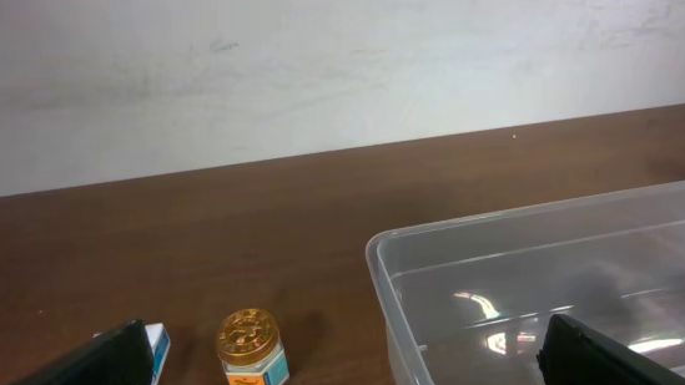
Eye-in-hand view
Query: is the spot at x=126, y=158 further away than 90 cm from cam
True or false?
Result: false
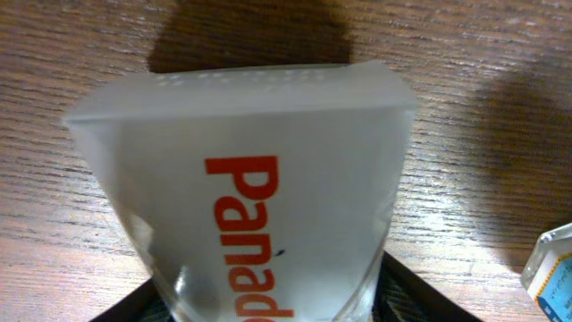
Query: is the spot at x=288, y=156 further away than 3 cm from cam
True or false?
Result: true
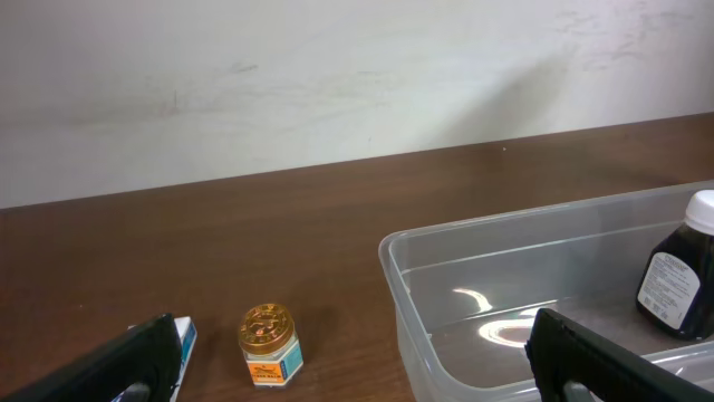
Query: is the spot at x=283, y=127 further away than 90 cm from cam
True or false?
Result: false
